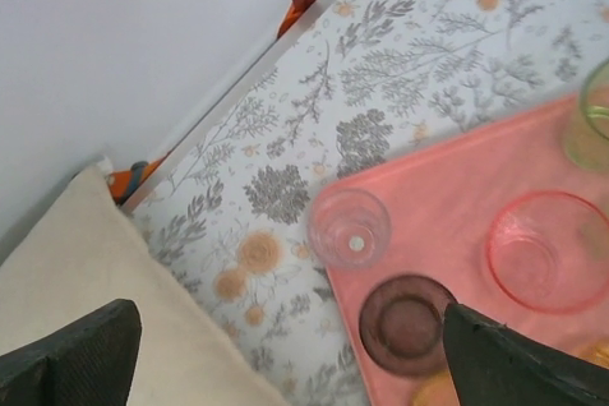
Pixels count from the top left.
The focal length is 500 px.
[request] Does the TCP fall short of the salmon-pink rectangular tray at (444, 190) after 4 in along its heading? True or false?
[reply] True.
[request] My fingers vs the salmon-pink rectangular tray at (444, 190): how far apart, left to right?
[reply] Right by 5.4 in.
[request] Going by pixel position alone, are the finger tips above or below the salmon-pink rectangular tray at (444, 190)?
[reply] Below.
